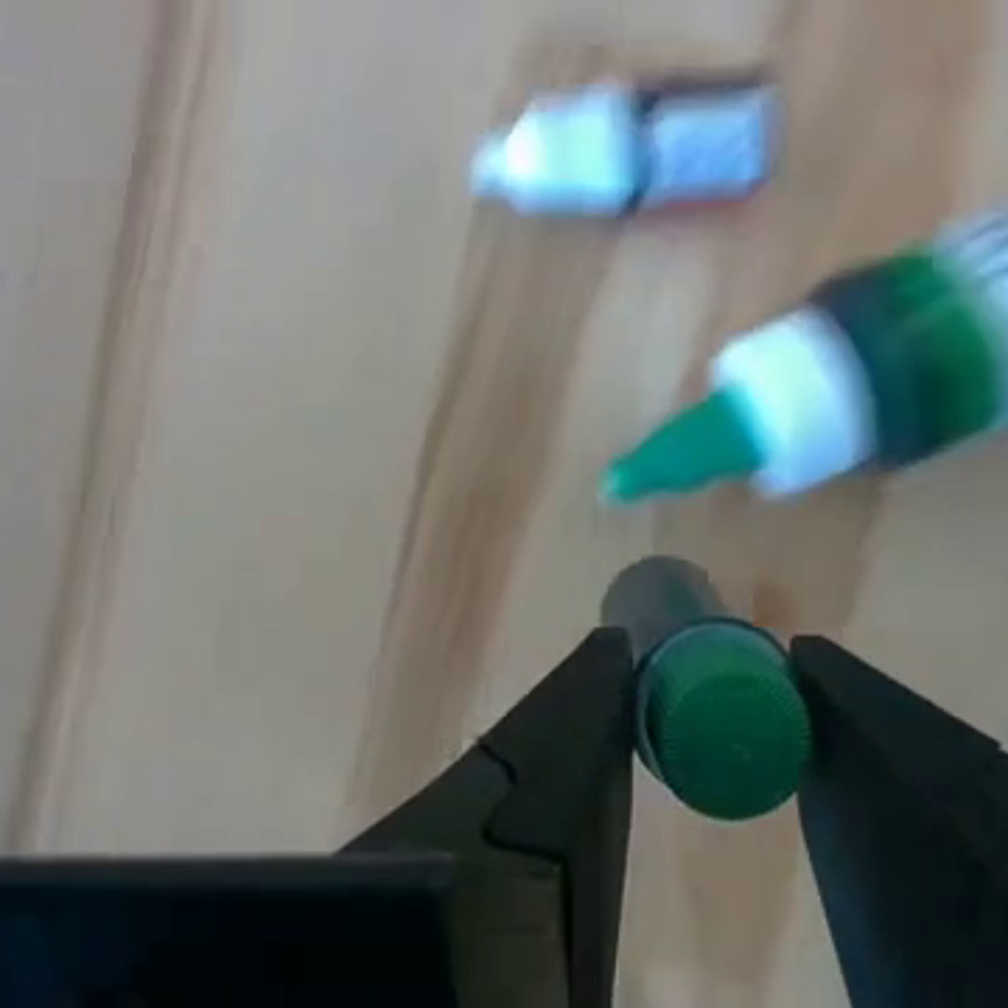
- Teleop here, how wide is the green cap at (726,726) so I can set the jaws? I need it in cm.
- 1.6 cm
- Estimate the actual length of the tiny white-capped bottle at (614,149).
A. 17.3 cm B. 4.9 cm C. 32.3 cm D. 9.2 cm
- B. 4.9 cm
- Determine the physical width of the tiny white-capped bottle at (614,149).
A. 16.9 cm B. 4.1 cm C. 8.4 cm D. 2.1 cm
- D. 2.1 cm
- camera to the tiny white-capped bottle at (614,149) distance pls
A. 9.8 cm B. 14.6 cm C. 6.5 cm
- B. 14.6 cm
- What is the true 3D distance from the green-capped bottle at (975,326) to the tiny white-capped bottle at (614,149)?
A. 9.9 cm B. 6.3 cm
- B. 6.3 cm
